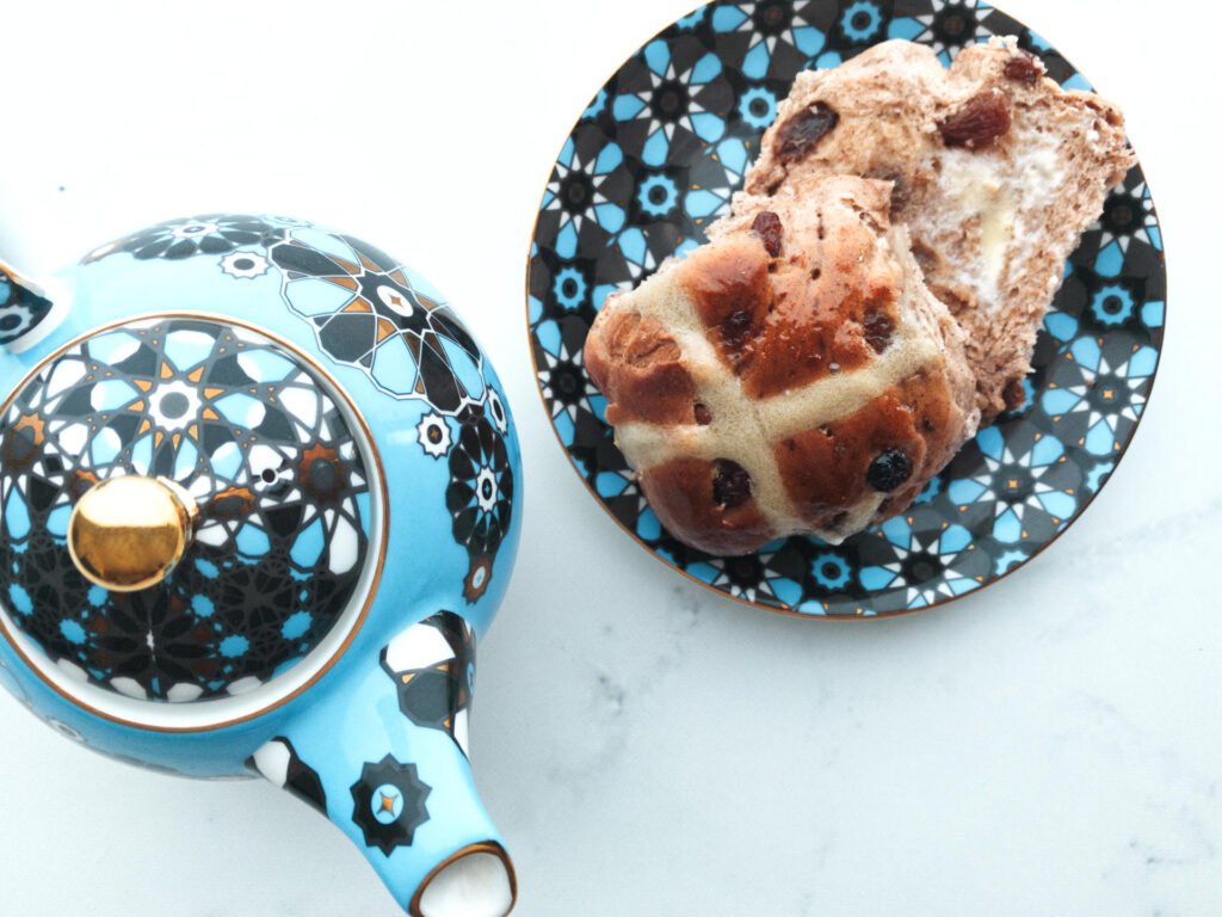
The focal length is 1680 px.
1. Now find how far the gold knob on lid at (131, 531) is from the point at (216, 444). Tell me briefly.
~1.9 in
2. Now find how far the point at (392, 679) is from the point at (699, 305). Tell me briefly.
~6.0 in
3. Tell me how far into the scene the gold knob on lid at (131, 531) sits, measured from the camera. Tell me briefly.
Close to 13.1 in.
